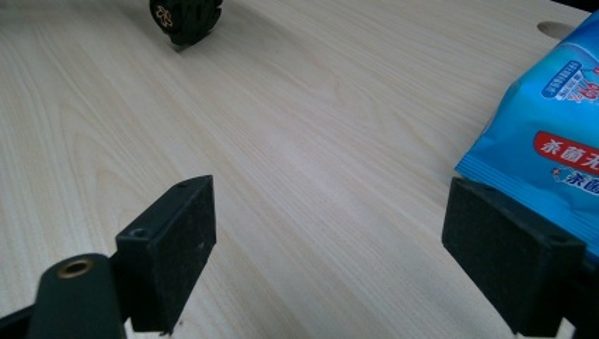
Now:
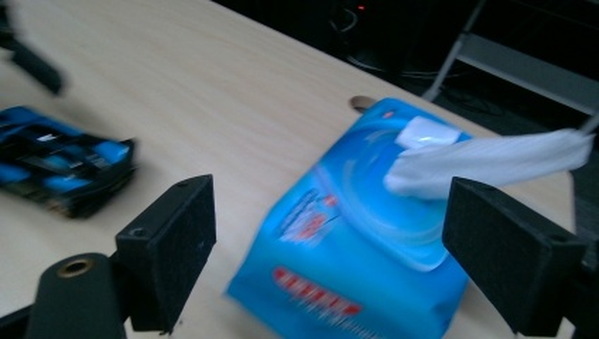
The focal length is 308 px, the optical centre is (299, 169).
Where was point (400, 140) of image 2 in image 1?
out of view
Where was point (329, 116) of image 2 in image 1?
[517, 39]
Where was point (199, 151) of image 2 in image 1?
[383, 61]
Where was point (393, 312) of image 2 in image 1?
out of view
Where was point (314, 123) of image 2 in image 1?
[500, 45]
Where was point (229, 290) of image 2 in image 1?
[465, 162]
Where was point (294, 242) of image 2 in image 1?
[575, 100]
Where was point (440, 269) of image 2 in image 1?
out of view
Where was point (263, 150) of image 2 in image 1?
[449, 64]
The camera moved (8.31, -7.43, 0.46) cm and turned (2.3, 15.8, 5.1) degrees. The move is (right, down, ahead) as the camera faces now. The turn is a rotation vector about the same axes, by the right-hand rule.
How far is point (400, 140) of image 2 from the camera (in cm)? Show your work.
Same point in image 1: out of view, so can't triangulate
Depth ≈ 23.4 cm
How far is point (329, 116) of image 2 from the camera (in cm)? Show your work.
Same point in image 1: (517, 39)
Lens distortion: small
Corrected for the turn = (517, 39) rotated by (-2.3, -15.8, -5.1) degrees = (396, 56)
Parallax in x = 396 − 329 = 67 px
Pixels from centre = 396 − 299 = 97 px
Depth = (focal length × move right − pixels from centre × move ahead) / parallax = (308 × 8.31 − 97 × 0.46) / 67 = (2559.48 − 44.62) / 67 = 2514.86 / 67 = 37.5 cm
